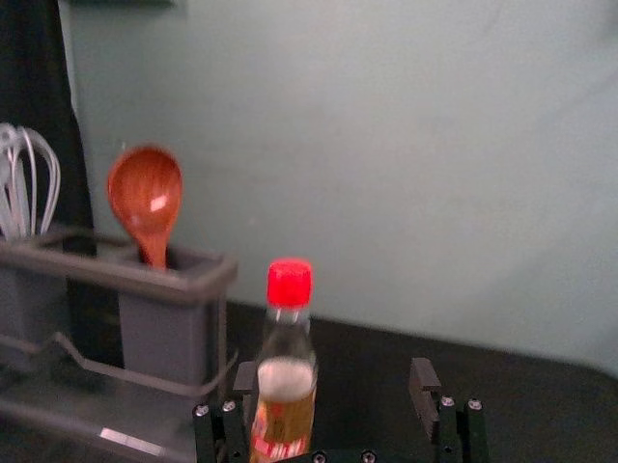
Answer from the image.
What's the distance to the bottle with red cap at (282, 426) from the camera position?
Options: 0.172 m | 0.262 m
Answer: 0.262 m
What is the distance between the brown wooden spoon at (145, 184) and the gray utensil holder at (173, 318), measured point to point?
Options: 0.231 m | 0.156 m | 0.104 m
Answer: 0.104 m
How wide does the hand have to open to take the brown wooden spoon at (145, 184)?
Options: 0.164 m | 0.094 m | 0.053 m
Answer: 0.053 m
